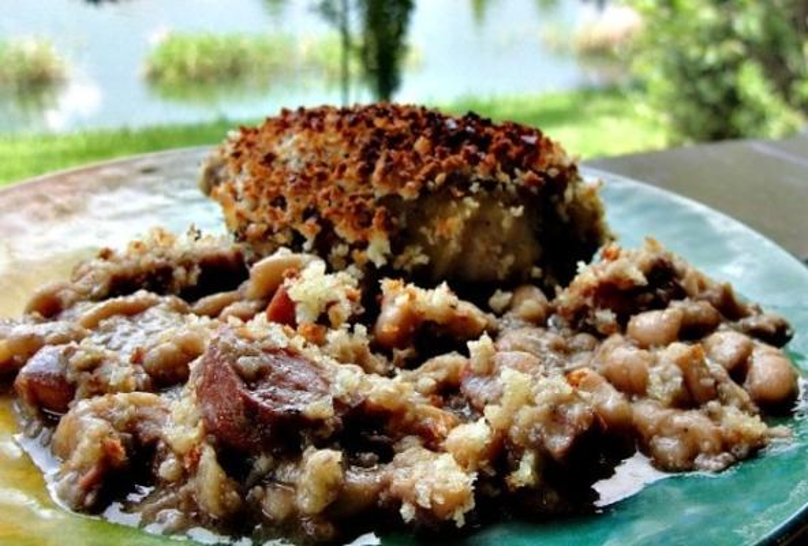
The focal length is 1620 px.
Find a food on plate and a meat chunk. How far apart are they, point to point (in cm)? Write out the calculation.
Food on plate: at (410, 193), depth ~ 41.2 cm
Meat chunk: at (261, 395), depth ~ 36.1 cm
Offset in the image plane ~ 5.8 cm
Depth offset = 41.2 - 36.1 = 5.1 cm
Total distance = sqrt(offset in the image plane**2 + depth offset**2) = sqrt(5.8**2 + 5.1**2) = 7.7 cm
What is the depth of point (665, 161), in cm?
54.6
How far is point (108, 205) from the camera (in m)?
0.45
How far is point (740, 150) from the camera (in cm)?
55.9
